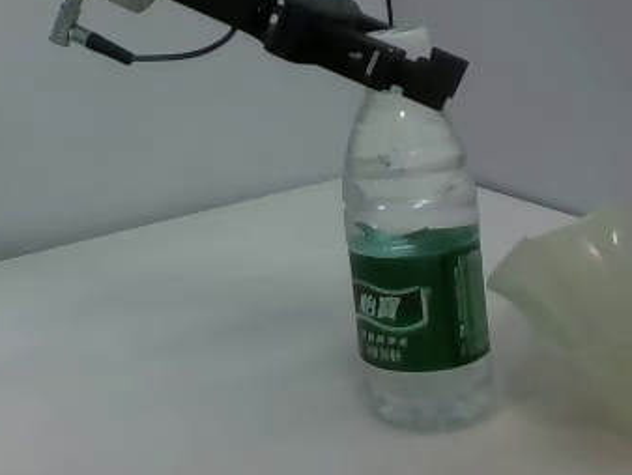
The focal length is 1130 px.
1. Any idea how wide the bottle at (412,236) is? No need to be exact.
0.05 metres
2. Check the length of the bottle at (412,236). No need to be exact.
0.15 metres
